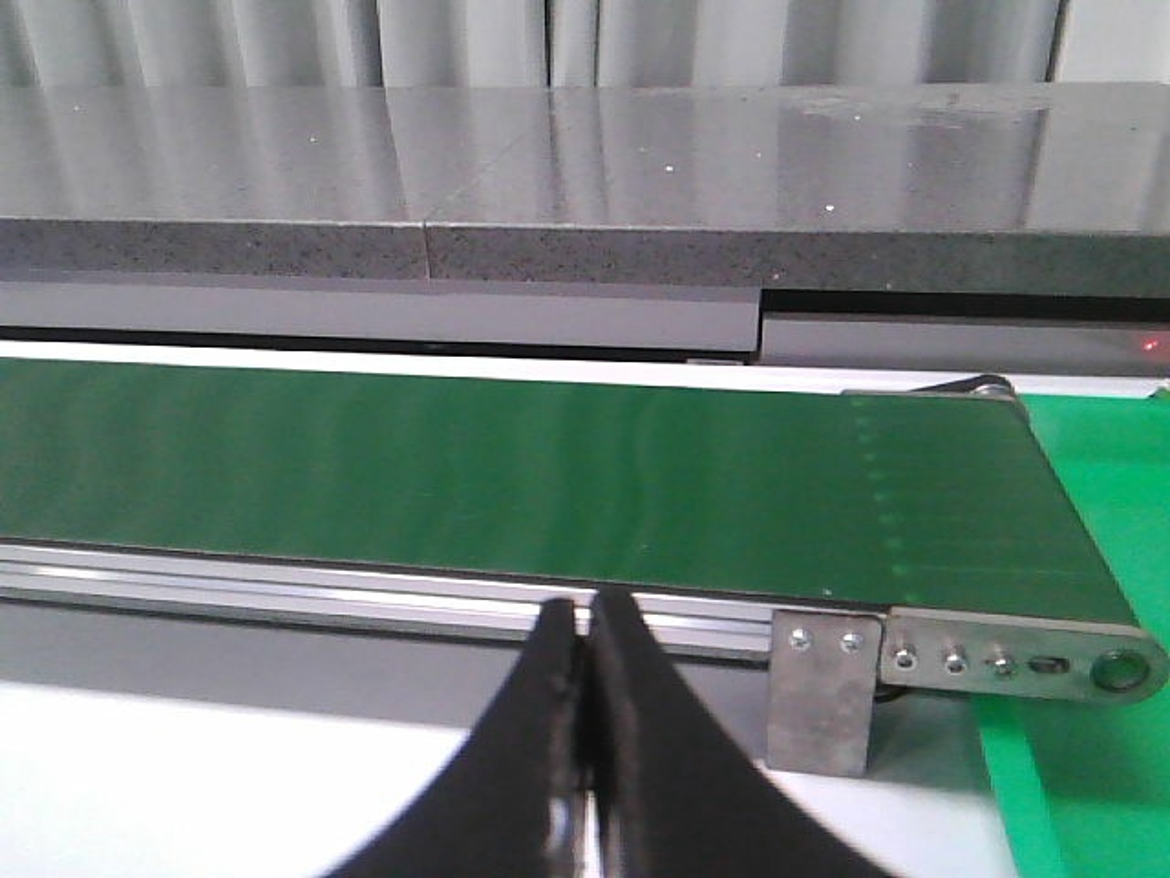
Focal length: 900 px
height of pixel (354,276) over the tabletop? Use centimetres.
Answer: 5.9 centimeters
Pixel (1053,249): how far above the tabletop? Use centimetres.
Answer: 8.6 centimeters
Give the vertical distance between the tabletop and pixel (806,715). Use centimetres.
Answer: 2.8 centimeters
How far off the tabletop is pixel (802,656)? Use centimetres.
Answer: 5.4 centimeters
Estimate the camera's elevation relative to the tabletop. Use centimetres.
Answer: 26.5 centimeters
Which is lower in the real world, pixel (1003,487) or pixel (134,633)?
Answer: pixel (134,633)
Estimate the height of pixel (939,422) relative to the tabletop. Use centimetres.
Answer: 7.2 centimeters
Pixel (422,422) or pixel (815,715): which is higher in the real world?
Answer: pixel (422,422)
